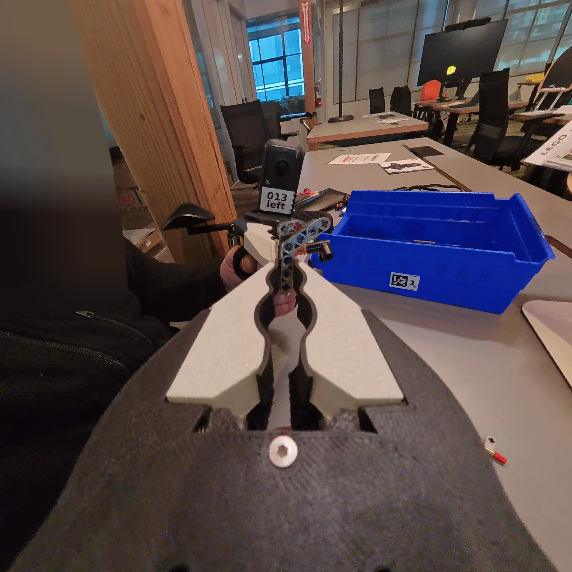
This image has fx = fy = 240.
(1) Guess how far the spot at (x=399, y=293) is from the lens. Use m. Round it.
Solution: Estimated at 0.39 meters.
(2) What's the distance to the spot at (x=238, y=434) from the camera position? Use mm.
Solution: Around 52 millimeters.
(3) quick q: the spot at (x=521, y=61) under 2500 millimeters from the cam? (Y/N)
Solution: N
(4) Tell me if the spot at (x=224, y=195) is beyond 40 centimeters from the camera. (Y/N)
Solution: Y
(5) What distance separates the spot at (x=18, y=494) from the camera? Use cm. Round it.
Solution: Its depth is about 17 centimeters.
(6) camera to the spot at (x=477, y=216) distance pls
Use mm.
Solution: I'd estimate 438 millimeters.
